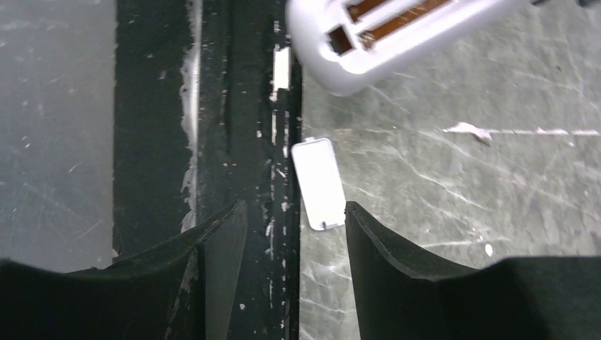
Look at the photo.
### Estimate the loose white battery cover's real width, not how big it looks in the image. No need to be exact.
3 cm.

